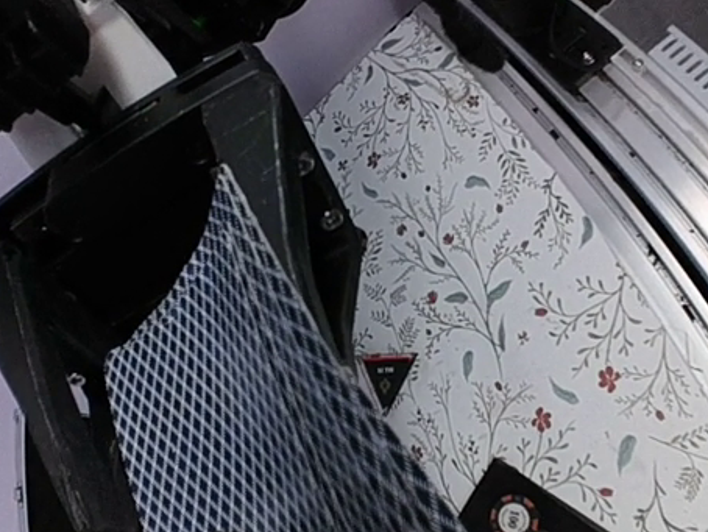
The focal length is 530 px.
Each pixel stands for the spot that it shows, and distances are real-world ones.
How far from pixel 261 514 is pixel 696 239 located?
0.380 metres

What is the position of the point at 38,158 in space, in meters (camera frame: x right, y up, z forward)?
(-0.093, 0.032, 0.136)

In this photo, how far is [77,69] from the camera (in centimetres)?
9.9

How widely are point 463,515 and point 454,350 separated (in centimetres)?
14.5

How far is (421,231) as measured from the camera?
1.679ft

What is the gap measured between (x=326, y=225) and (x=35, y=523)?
56.6 cm

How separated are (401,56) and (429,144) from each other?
0.136 m

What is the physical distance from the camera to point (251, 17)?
0.205 metres

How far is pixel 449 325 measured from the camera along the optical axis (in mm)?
466

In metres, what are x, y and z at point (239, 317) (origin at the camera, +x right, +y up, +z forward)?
(-0.020, -0.009, 0.093)

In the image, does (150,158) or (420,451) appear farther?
(420,451)

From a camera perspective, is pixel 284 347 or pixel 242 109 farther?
pixel 242 109

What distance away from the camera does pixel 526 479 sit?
38.0cm

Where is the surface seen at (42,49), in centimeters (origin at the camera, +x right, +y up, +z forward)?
(-6.4, 4.5, 9.0)

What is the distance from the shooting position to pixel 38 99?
0.099 metres

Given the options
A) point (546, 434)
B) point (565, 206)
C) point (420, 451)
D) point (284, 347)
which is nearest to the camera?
point (284, 347)

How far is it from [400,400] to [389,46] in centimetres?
41.3

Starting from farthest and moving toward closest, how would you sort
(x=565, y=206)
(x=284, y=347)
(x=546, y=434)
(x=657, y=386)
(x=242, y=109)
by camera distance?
1. (x=565, y=206)
2. (x=546, y=434)
3. (x=657, y=386)
4. (x=242, y=109)
5. (x=284, y=347)

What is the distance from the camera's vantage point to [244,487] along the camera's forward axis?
8.3cm

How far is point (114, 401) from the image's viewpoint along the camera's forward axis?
0.108 meters

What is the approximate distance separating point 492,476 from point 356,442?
0.376 m

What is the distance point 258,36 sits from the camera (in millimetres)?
212

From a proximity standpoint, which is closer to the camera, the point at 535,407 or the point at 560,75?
the point at 535,407
